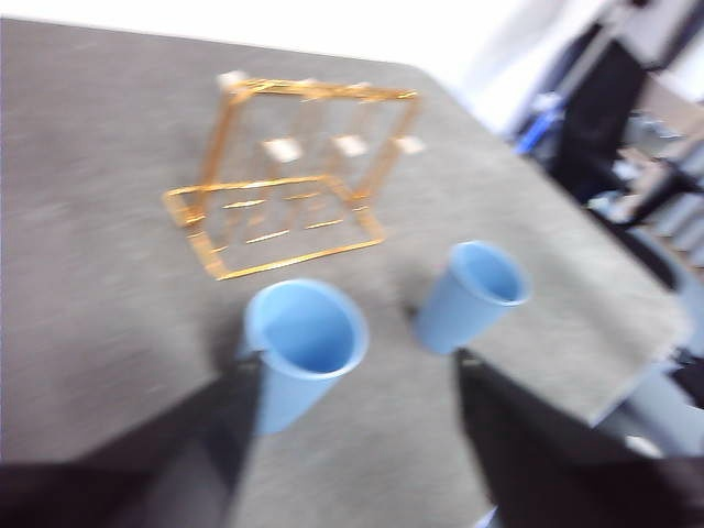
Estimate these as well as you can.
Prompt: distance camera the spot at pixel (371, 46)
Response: 104.8 centimetres

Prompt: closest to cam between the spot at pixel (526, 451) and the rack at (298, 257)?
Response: the spot at pixel (526, 451)

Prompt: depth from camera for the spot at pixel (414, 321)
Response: 55.6 centimetres

